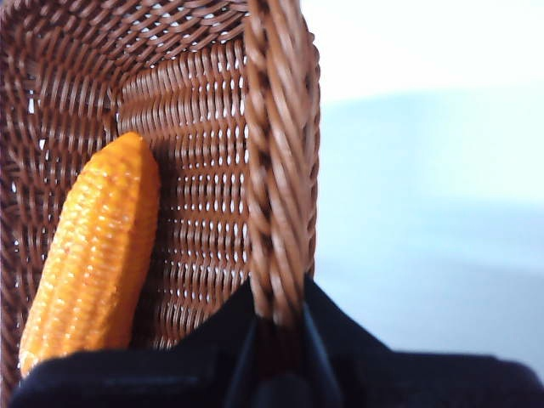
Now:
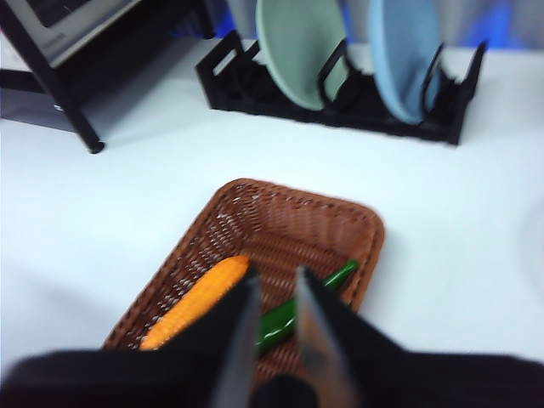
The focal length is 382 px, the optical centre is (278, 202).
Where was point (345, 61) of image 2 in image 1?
out of view
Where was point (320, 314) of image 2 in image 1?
on the gripper
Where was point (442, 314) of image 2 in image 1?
[522, 211]
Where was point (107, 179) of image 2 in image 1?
hidden
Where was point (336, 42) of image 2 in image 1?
out of view
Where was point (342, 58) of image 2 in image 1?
out of view
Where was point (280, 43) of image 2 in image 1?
out of view
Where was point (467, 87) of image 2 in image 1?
out of view
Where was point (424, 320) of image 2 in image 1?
[497, 224]
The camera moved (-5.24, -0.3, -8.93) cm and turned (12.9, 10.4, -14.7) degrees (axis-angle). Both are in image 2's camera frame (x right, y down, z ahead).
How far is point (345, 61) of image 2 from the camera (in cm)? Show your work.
Same point in image 1: out of view, so can't triangulate
Depth ≈ 60.4 cm
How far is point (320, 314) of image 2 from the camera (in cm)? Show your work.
Same point in image 1: it moves with the camera, so can't triangulate
Depth ≈ 9.4 cm
